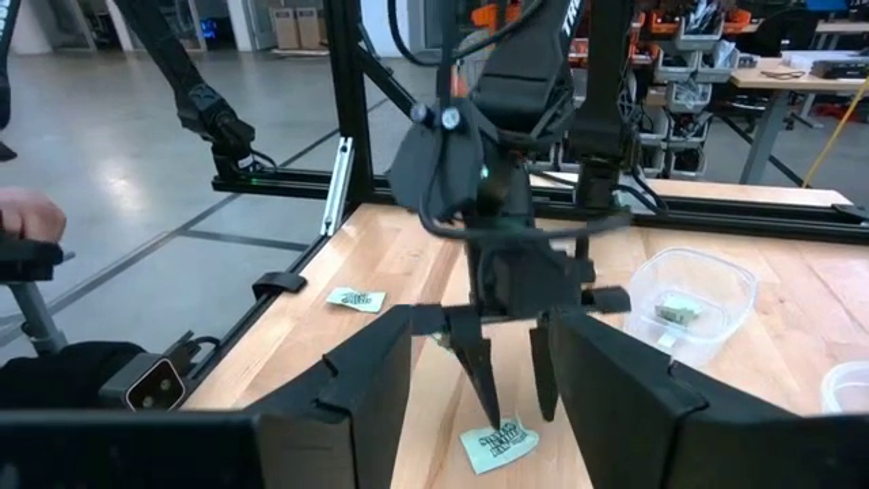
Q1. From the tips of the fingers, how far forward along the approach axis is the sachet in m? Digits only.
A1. 0.164

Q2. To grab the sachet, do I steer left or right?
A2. right

